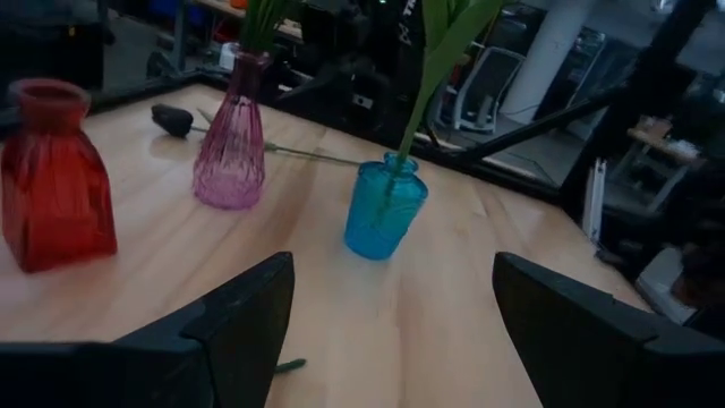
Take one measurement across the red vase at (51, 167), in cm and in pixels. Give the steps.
True size ≈ 11.8 cm
Opposite edges: (41, 79), (63, 265)
Apparent size = √((63 − 41)² + (265 − 79)²) = 187 px
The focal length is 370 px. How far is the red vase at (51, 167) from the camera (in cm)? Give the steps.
Distance from the camera = focal length × true size ÷ apparent size = 370 × 11.8 ÷ 187 = 23.3 cm
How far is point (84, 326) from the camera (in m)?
0.21
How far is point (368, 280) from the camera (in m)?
0.33
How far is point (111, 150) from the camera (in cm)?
38.0
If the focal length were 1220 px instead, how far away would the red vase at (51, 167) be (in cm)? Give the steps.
Distance from the camera = focal length × true size ÷ apparent size = 1220 × 11.8 ÷ 187 = 77.0 cm
